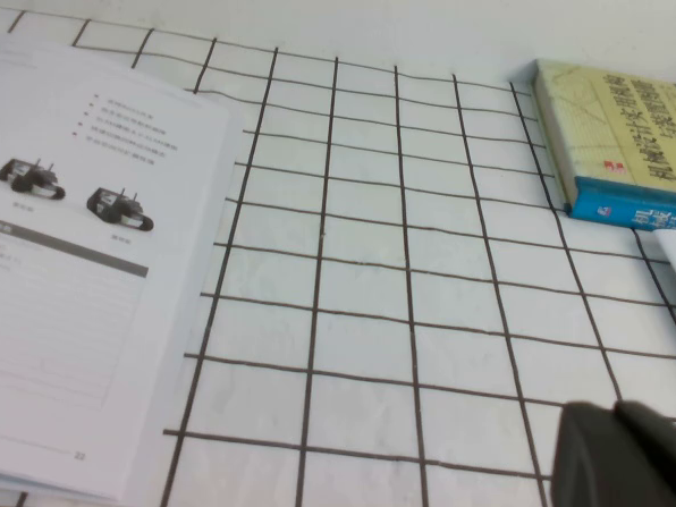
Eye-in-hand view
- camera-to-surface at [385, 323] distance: 33.8 cm
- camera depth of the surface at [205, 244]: 35.3 cm
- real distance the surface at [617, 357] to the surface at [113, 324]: 24.0 cm
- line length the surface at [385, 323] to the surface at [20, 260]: 16.7 cm
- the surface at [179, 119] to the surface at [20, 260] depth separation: 12.8 cm
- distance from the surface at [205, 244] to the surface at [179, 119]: 10.9 cm
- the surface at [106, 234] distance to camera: 32.9 cm
